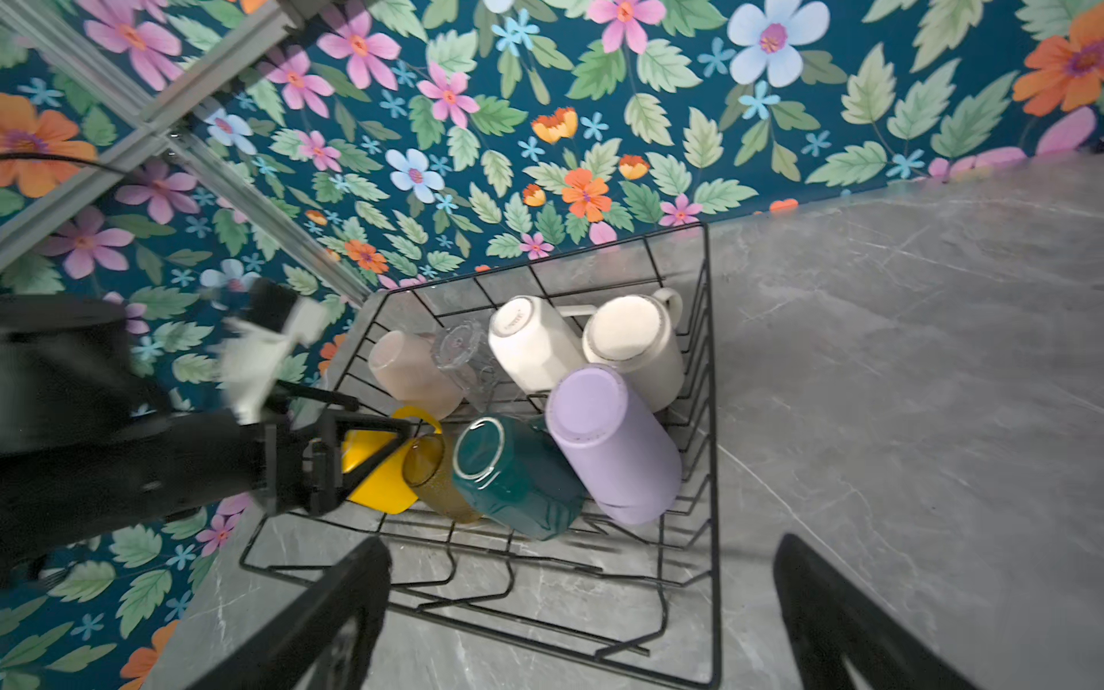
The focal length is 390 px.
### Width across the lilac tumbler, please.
6.9 cm

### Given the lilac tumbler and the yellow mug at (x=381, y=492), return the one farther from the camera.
the yellow mug

